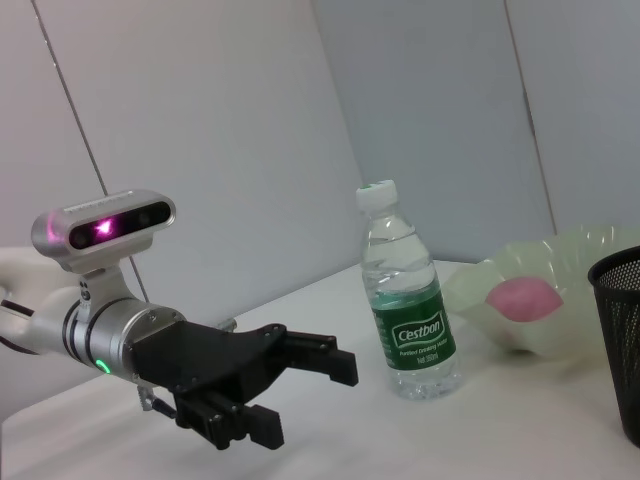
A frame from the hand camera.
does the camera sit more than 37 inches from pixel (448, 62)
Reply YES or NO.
NO.
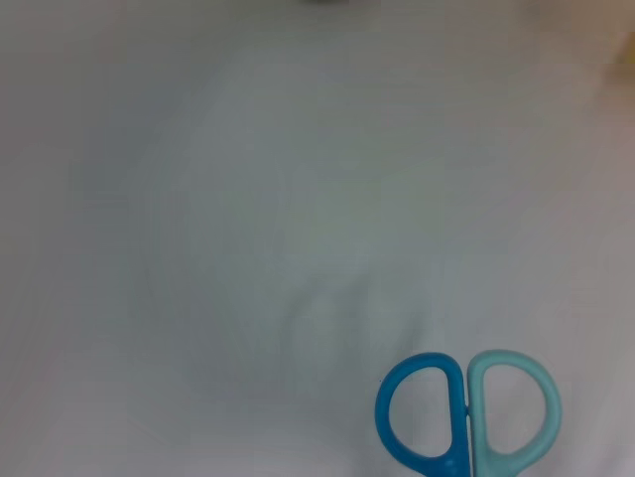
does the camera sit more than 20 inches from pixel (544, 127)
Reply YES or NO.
NO.
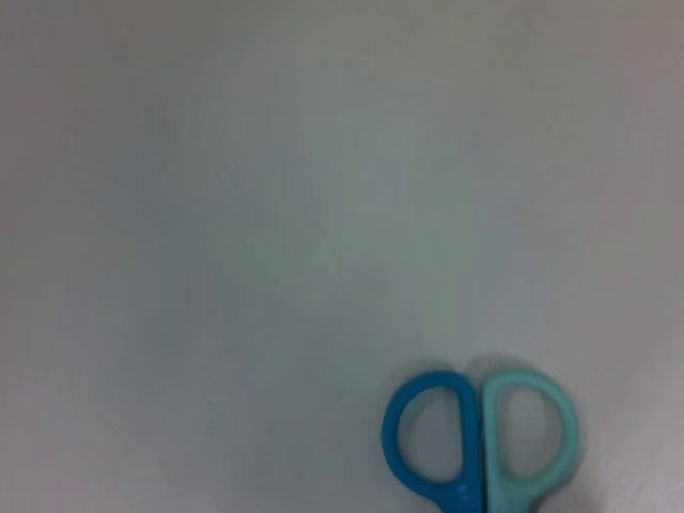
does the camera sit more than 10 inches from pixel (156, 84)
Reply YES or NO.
NO.
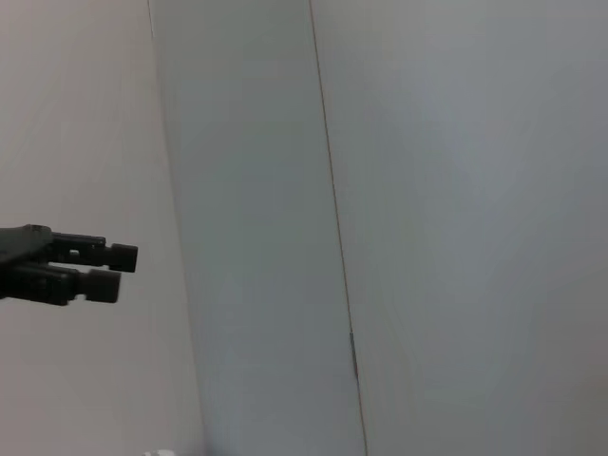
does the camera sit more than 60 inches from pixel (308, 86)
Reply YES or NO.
NO.
